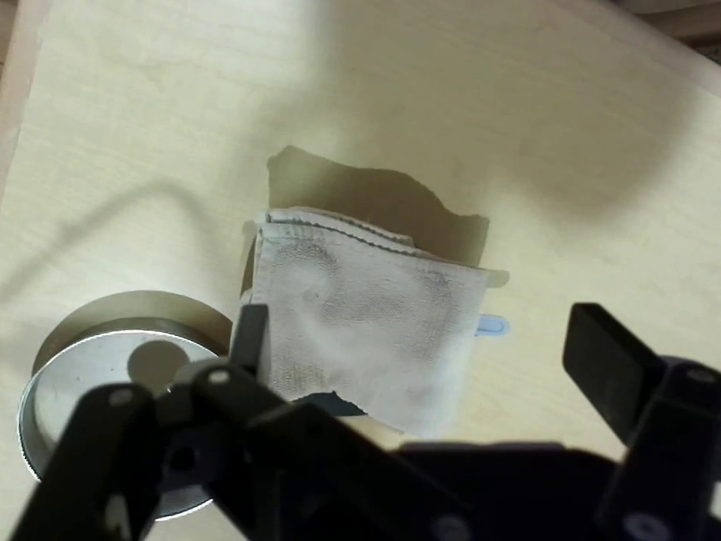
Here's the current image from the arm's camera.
[request] Locate the towel with one point.
[reply] <367, 322>
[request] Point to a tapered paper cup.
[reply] not found
